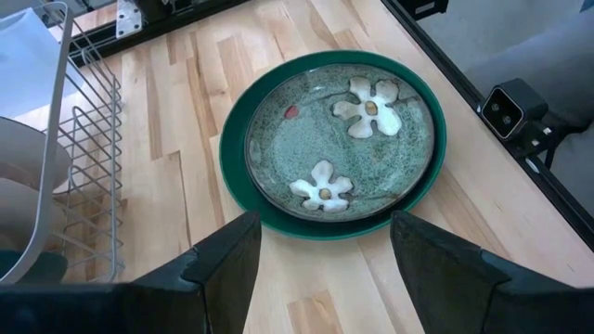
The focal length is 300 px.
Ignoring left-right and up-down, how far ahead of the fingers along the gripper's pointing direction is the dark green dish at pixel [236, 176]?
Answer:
Looks like 21.0 centimeters.
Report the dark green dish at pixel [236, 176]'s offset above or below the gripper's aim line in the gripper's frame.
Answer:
Go 6.4 centimeters down.
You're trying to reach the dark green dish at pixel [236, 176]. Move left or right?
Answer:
I'm going with left.
